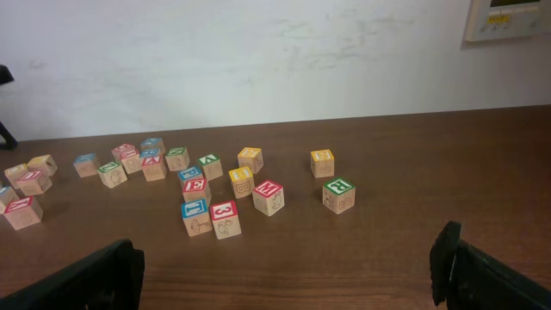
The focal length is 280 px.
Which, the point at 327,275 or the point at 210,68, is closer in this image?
the point at 327,275

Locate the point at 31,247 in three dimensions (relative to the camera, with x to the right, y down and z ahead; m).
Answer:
(-0.309, 0.119, 0.354)

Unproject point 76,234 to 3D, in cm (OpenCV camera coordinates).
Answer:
(-26.1, 10.7, 36.7)

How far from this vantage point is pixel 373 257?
0.955 feet

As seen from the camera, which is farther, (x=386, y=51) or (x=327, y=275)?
(x=386, y=51)

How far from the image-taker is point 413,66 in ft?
1.82

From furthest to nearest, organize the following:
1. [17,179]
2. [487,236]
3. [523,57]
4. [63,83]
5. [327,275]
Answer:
[63,83] → [523,57] → [17,179] → [487,236] → [327,275]

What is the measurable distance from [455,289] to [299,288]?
0.21 m

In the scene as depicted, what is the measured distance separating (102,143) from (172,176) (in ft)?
0.88

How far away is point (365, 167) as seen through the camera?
440 millimetres

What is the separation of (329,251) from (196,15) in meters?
0.48

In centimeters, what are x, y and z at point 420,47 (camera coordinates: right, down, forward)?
(28.6, -20.6, 53.7)

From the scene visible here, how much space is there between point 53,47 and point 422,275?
75.1 cm

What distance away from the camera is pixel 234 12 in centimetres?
52.2

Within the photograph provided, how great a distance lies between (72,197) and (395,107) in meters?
0.63

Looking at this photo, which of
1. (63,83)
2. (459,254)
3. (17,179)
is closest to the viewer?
(459,254)

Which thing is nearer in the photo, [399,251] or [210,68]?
[399,251]

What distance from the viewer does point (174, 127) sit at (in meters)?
0.65

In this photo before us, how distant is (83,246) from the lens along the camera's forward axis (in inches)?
13.64

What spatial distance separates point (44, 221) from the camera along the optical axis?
39.7 cm

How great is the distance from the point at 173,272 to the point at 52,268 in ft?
0.49

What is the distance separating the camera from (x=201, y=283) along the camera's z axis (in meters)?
0.28

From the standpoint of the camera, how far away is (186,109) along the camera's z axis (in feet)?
2.05
